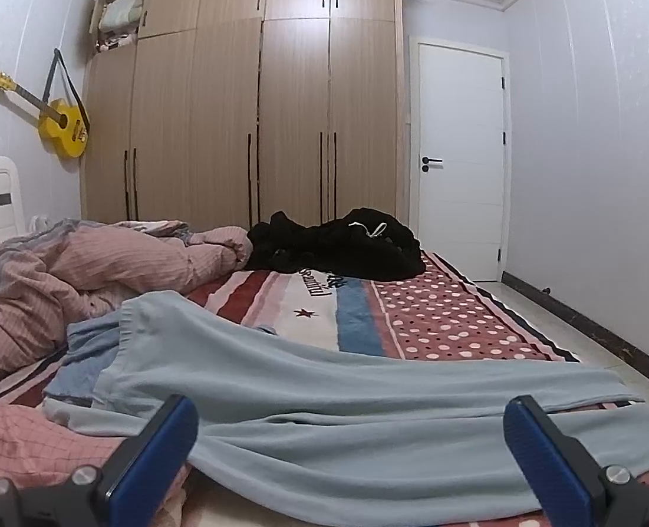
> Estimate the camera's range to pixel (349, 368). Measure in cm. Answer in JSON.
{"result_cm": 51.8}
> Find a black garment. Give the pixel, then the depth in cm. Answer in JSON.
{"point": [343, 243], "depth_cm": 109.9}
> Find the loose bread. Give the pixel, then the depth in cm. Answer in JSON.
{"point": null, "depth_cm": null}
